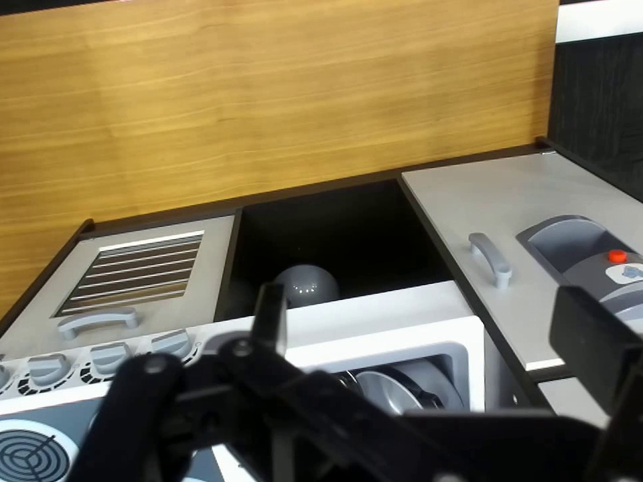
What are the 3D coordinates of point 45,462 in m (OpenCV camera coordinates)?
(-0.303, 0.244, 0.545)

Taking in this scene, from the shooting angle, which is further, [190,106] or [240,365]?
[190,106]

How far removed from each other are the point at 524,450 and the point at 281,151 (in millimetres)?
862

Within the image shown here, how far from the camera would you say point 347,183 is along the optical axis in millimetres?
895

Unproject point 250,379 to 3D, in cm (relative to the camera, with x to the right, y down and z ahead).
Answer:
(-1.5, 3.0, 10.5)

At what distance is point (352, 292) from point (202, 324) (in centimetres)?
42.1

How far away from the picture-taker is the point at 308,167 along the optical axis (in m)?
0.93

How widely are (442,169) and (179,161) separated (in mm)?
482

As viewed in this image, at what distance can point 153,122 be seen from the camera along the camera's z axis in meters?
0.89

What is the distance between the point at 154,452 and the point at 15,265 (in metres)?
1.10

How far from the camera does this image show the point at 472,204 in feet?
2.35

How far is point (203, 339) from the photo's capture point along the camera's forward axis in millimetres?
556

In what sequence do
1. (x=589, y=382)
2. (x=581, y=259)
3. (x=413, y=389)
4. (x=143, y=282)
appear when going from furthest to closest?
(x=143, y=282) → (x=581, y=259) → (x=413, y=389) → (x=589, y=382)

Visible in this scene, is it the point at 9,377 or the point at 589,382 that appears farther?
the point at 9,377

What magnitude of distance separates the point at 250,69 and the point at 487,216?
475 millimetres

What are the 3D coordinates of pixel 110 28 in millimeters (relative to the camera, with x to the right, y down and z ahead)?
(-347, -351, 820)

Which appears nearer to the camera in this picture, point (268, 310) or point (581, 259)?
point (268, 310)

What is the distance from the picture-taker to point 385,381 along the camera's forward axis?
53.5cm

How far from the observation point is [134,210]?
96.1 centimetres

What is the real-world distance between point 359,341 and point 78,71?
27.42 inches

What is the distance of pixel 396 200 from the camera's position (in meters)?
0.88

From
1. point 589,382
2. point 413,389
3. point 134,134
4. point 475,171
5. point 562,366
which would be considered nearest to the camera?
point 589,382

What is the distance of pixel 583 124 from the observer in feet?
3.88
